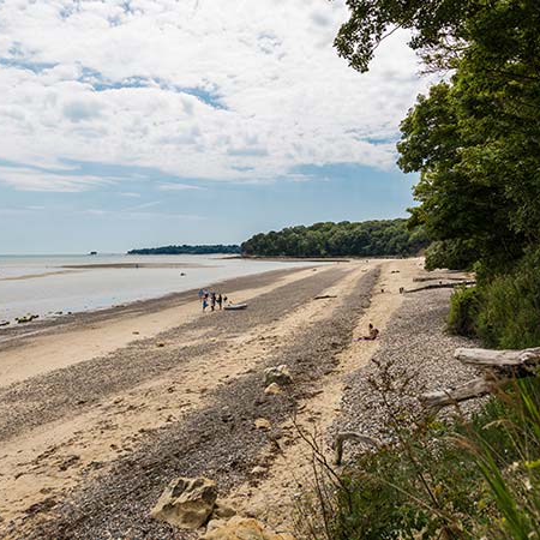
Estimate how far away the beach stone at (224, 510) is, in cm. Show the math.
Edges: (211, 511), (237, 511)
Real span ≈ 32.8 cm
Span in the image = 237 − 211 = 26 px
Focal length ≈ 420 px
Depth = focal length × real span / span in the image = 420 × 32.8 / 26 = 529.8 cm
